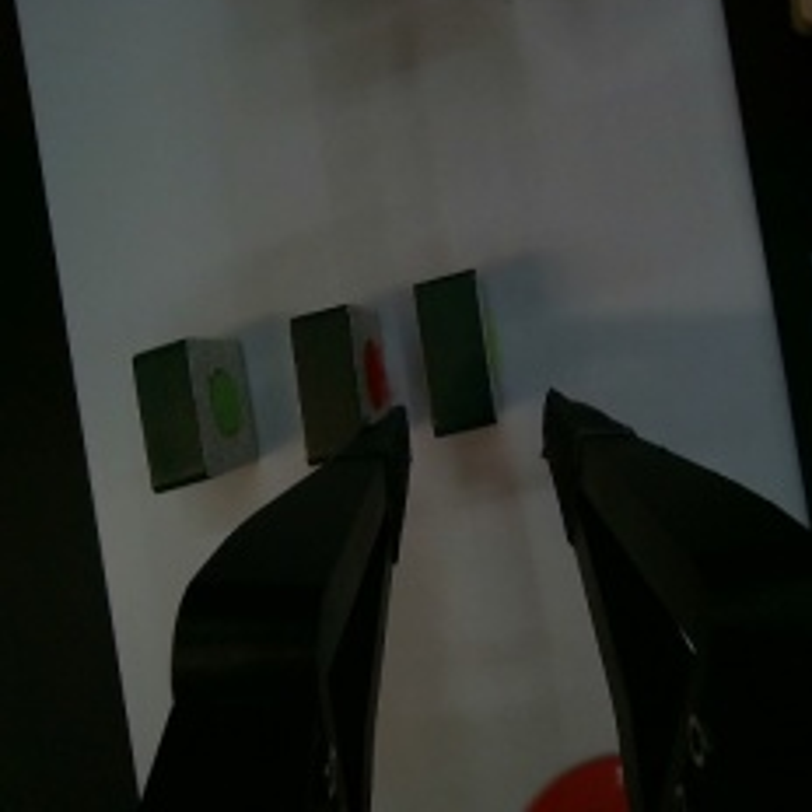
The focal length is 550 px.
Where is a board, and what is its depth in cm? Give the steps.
Pixel: (351, 127)
Endpoints: (77, 392), (768, 285)
Size in pixels = √((768 − 77)² + (392 − 285)²) = 699 px
True size ≈ 27.0 cm
Depth = focal length × true size / size in pixels = 550 × 27.0 / 699 = 21.2 cm
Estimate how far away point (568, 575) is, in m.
0.201
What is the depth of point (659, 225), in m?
0.194
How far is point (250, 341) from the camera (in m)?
0.216
